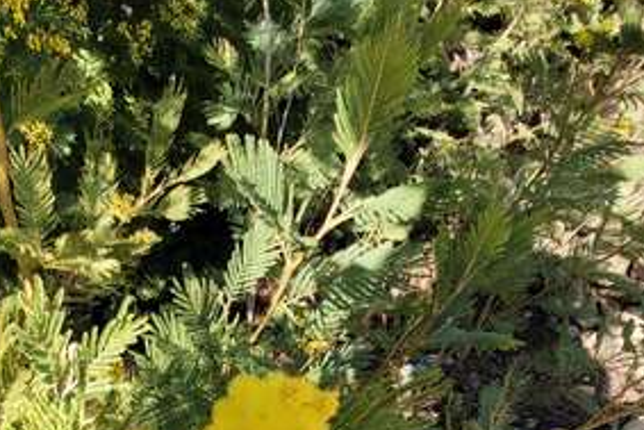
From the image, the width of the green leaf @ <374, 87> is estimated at 4.5 centimeters.
